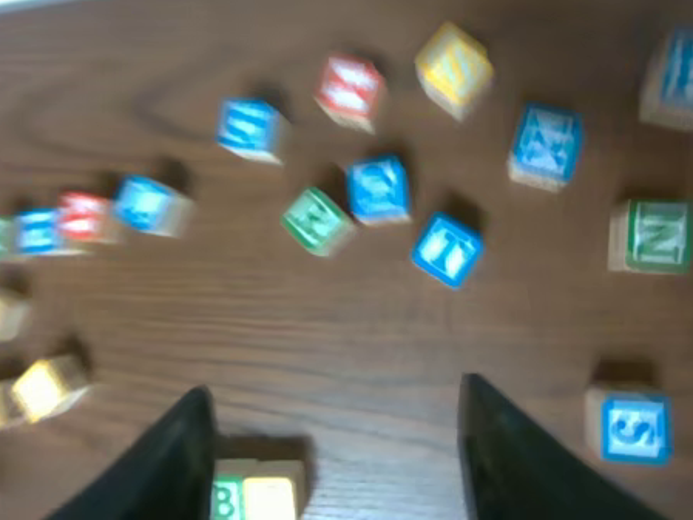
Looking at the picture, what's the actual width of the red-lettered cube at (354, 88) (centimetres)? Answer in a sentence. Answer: The estimated width of the red-lettered cube at (354, 88) is 3.9 cm.
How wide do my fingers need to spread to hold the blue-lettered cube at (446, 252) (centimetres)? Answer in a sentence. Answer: The true width of the blue-lettered cube at (446, 252) is 3.2 cm.
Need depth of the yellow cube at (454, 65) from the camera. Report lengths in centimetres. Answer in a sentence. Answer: The yellow cube at (454, 65) lies at roughly 29.1 cm from the camera.
